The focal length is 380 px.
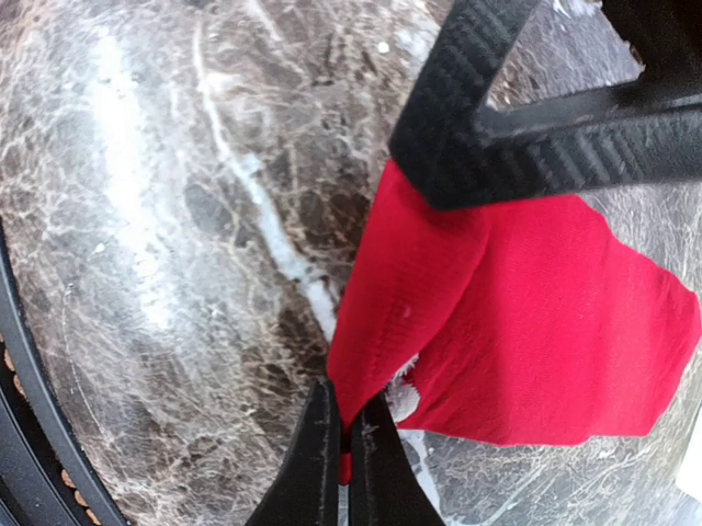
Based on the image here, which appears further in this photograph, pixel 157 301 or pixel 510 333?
pixel 510 333

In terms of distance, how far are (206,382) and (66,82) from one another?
83 millimetres

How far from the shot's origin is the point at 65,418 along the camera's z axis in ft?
0.26

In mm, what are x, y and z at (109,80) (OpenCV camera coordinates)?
(-55, -44, 70)

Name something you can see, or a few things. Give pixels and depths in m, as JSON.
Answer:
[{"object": "sock", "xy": [516, 307], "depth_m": 0.101}]

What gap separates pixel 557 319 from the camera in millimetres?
108

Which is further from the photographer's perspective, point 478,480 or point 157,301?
point 478,480

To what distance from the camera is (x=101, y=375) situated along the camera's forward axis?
0.08m

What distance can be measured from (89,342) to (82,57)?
7.1cm

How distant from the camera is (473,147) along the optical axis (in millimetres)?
54

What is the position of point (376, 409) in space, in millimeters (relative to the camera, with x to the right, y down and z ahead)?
(7, 26, 64)

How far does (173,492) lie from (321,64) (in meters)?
0.12

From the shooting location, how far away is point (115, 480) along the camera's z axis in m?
0.08

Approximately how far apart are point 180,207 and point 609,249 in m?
0.14

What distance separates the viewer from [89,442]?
0.08 metres

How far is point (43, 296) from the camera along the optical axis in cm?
7.3

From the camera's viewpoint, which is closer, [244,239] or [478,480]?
[244,239]

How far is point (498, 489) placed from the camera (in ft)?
0.39
